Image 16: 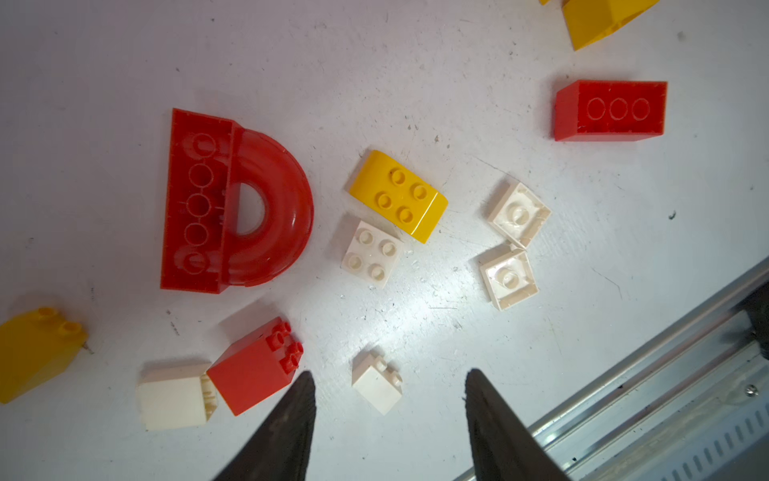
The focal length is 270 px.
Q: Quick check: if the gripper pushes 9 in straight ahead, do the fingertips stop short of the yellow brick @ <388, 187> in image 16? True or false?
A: false
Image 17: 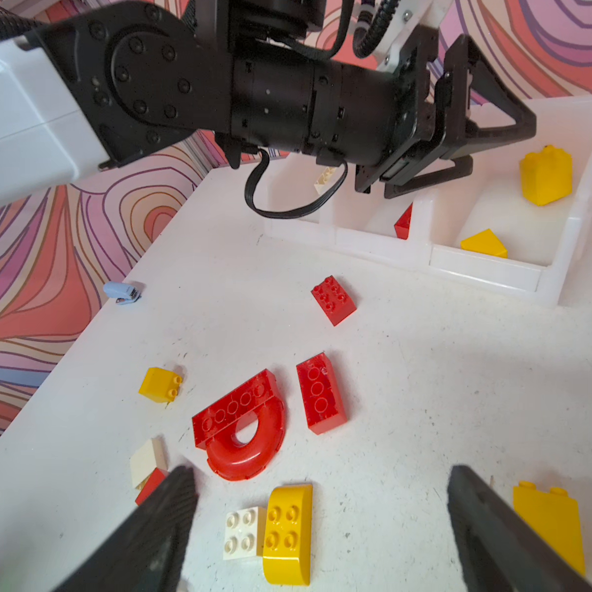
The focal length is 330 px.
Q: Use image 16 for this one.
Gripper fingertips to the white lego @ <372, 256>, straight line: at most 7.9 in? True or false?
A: true
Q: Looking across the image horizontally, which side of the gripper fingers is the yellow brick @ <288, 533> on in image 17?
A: left
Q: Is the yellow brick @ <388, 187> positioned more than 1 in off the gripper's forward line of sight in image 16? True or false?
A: true
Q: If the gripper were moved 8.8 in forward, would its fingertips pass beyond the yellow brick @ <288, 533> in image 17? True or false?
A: true
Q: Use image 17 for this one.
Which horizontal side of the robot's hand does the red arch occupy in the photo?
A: left
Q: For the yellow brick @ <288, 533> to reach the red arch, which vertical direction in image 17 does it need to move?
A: up
